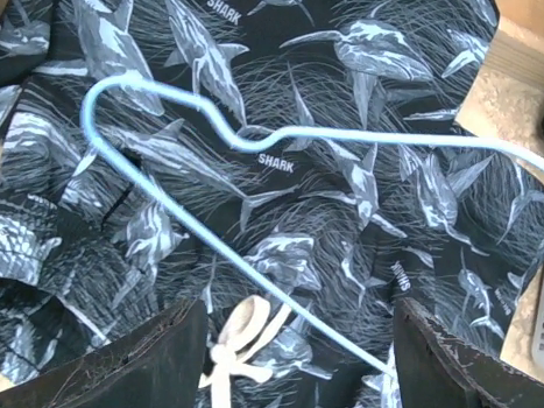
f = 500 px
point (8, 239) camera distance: 23.1 cm
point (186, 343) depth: 12.8 cm
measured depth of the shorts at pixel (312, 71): 38.7 cm
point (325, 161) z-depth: 38.9 cm
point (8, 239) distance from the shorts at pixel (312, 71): 24.4 cm
